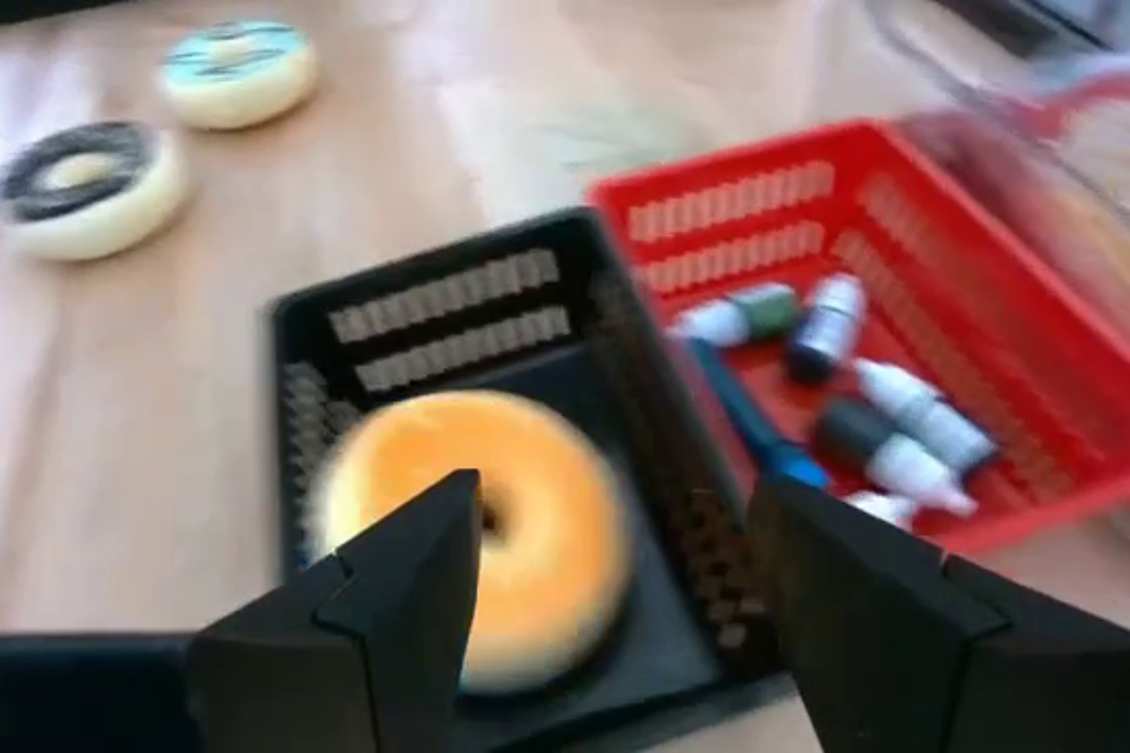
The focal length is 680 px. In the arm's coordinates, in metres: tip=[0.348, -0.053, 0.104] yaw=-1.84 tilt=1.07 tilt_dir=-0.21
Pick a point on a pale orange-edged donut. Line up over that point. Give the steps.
Pale orange-edged donut: pixel (555, 563)
Spot straight below the gripper: (620, 685)
Error right in the picture ≈ -0.015 m
Error up in the picture ≈ 0.022 m
Picture right, in the arm's axes = (cos(yaw), sin(yaw)) = (cos(-1.84), sin(-1.84)) = (-0.266, -0.964)
Picture up, in the arm's axes = (-sin(yaw), cos(yaw)) = (0.964, -0.266)
Move = error right · picture right + error up · picture up = -0.015 · (-0.266, -0.964) + 0.022 · (0.964, -0.266) = (0.025, 0.009) m
New position = tip + move = (0.348, -0.053) + (0.025, 0.009) = (0.373, -0.044) m
Length of the move = √(0.025² + 0.009²) = 0.027 m
Lined up before the move (within 0.02 m)? 0.027 ≥ 0.02, so no
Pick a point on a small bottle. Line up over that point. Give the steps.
Small bottle: pixel (821, 344)
Spot straight below the gripper: (620, 685)
Error right in the picture ≈ 0.076 m
Error up in the picture ≈ 0.104 m
Picture right, in the arm's axes = (cos(yaw), sin(yaw)) = (cos(-1.84), sin(-1.84)) = (-0.266, -0.964)
Picture up, in the arm's axes = (-sin(yaw), cos(yaw)) = (0.964, -0.266)
Move = error right · picture right + error up · picture up = 0.076 · (-0.266, -0.964) + 0.104 · (0.964, -0.266) = (0.080, -0.101) m
New position = tip + move = (0.348, -0.053) + (0.080, -0.101) = (0.428, -0.154) m
Length of the move = √(0.080² + (-0.101)²) = 0.129 m
Lined up before the move (within 0.02 m)? 0.129 ≥ 0.02, so no
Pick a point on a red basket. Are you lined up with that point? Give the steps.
Red basket: pixel (787, 210)
Spot straight below the gripper: (620, 685)
Error right in the picture ≈ 0.075 m
Error up in the picture ≈ 0.161 m
Picture right, in the arm's axes = (cos(yaw), sin(yaw)) = (cos(-1.84), sin(-1.84)) = (-0.266, -0.964)
Picture up, in the arm's axes = (-sin(yaw), cos(yaw)) = (0.964, -0.266)
Move = error right · picture right + error up · picture up = 0.075 · (-0.266, -0.964) + 0.161 · (0.964, -0.266) = (0.135, -0.115) m
New position = tip + move = (0.348, -0.053) + (0.135, -0.115) = (0.483, -0.168) m
Length of the move = √(0.135² + (-0.115)²) = 0.177 m
Lined up (within 0.02 m)? 0.177 ≥ 0.02, so no
